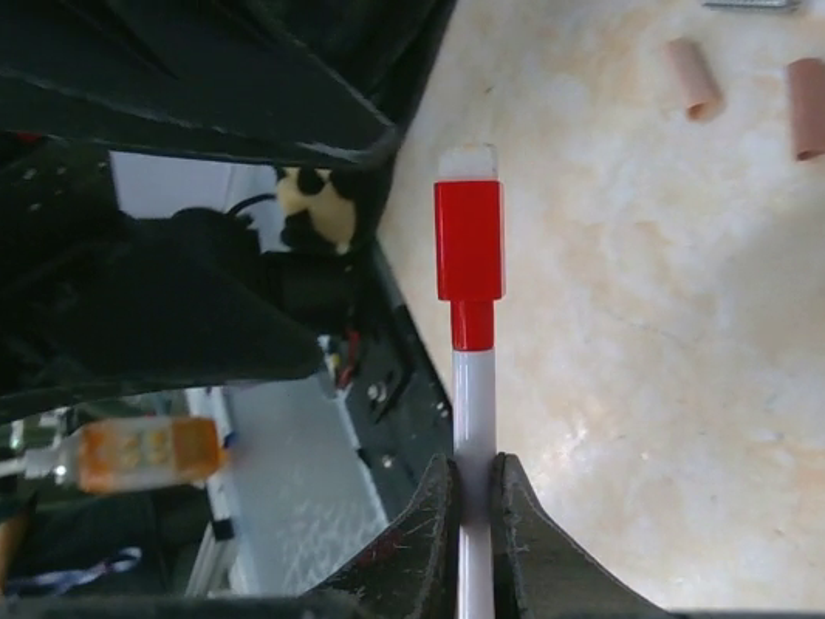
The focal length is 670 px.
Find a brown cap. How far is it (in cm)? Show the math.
Location: (816, 138)
Edges: (805, 59), (818, 154)
Size in pixels = √((818 − 805)² + (154 − 59)²) = 96 px
True size ≈ 3.1 cm
Distance from the camera = focal length × true size / size in pixels = 670 × 3.1 / 96 = 21.6 cm
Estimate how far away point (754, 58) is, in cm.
23.7
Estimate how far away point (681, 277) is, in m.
0.27
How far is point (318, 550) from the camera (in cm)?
60.2
